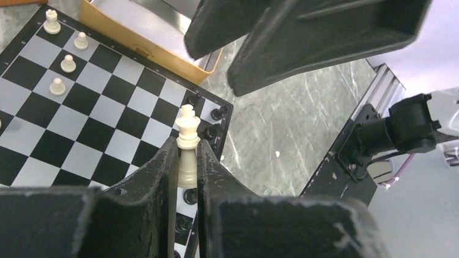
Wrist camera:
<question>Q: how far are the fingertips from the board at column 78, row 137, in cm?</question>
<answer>approx. 18.7 cm</answer>
